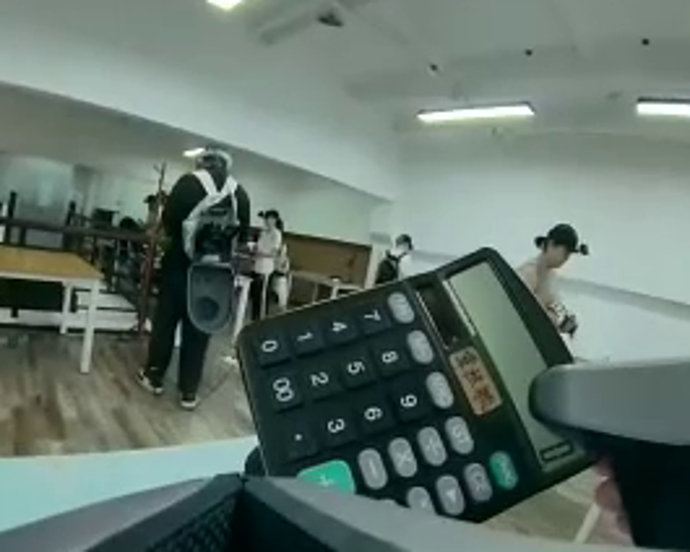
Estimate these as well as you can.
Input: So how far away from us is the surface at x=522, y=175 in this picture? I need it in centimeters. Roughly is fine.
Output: The camera is separated from the surface at x=522, y=175 by 512 cm.
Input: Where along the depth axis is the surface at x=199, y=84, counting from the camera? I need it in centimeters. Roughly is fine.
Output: The distance from the camera to the surface at x=199, y=84 is 364 cm.
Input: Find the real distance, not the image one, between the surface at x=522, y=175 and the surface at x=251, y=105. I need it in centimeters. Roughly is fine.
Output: The segment joining the surface at x=522, y=175 and the surface at x=251, y=105 has a length of 354 cm.
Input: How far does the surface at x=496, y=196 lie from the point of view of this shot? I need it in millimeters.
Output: Measured from the camera, the surface at x=496, y=196 is 5329 mm away.
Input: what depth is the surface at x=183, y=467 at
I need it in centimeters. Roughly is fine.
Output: The surface at x=183, y=467 is at a depth of 66 cm.
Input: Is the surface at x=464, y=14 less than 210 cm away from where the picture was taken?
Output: no
